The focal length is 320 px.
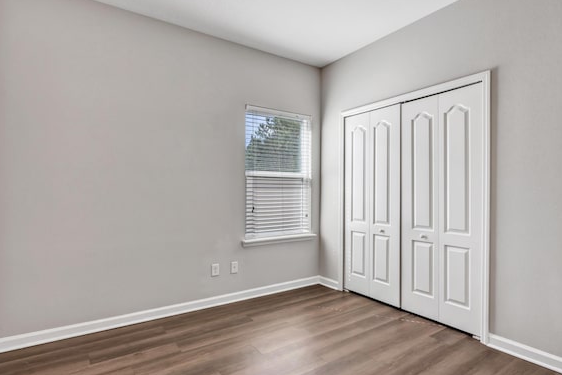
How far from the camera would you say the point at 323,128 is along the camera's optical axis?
4.21 metres

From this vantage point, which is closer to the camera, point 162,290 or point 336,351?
point 336,351

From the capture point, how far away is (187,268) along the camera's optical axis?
10.7 feet

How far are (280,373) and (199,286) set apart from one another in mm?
1462

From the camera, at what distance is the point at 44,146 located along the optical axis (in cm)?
263

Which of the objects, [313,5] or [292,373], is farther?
[313,5]

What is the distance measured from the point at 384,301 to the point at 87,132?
326cm

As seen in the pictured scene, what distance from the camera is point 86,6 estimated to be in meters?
2.81

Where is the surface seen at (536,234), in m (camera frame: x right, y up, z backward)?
(1.83, -0.34, -2.24)

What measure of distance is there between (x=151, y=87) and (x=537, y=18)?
3164 mm

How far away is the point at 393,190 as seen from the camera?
3295 millimetres

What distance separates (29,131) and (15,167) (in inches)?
11.6

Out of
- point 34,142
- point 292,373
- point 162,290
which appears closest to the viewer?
point 292,373

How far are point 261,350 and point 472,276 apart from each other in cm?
181

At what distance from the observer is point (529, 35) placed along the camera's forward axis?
2294 mm

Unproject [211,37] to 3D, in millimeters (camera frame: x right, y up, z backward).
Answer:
(-719, 1562, -3418)

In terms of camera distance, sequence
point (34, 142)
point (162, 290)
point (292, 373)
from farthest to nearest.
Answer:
point (162, 290) > point (34, 142) > point (292, 373)

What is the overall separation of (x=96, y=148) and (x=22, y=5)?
1.17 meters

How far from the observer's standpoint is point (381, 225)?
3.43 m

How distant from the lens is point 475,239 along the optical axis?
8.46ft

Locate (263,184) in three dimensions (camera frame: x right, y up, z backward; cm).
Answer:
(-20, 3, -375)

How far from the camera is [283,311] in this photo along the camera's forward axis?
3.22 metres
